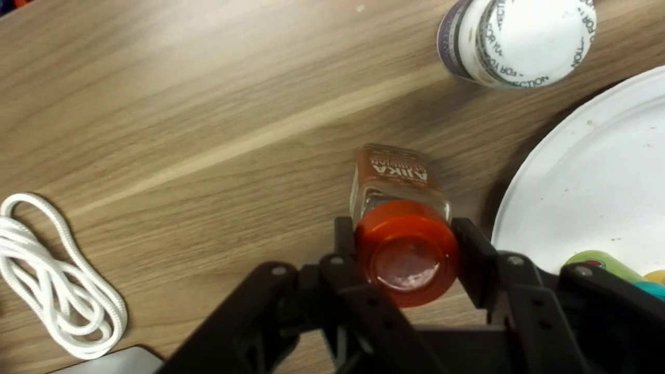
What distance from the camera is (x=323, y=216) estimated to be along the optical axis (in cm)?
26.6

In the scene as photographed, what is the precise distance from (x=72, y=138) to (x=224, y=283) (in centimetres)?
14.5

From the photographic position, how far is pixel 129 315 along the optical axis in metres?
0.309

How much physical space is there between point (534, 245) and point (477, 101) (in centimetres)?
10.7

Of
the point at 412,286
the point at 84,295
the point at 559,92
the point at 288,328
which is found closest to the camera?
the point at 288,328

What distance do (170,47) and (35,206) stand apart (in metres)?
0.161

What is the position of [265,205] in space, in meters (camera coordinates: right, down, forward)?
(-0.048, 0.012, 0.265)

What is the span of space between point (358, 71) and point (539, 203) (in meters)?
0.145

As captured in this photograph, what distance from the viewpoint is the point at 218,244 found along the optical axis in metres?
0.280

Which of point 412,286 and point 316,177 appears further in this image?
point 316,177

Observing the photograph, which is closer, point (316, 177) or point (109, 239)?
point (316, 177)

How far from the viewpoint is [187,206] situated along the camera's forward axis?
10.63 inches

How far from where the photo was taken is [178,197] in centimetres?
26.8

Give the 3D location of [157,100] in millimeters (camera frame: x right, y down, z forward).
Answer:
(-113, -57, 244)

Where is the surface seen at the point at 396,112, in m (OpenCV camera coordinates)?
(0.039, -0.048, 0.236)

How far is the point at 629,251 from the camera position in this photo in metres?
0.258

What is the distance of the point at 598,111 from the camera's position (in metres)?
0.209

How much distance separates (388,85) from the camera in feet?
0.758

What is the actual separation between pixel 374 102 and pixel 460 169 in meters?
0.071

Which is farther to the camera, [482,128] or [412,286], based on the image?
[482,128]

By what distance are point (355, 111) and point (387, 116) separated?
0.067 ft

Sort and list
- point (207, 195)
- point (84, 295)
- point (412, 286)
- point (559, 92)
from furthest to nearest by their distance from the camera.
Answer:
point (84, 295) > point (207, 195) > point (559, 92) > point (412, 286)

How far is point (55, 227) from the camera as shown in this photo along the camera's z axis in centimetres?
28.3
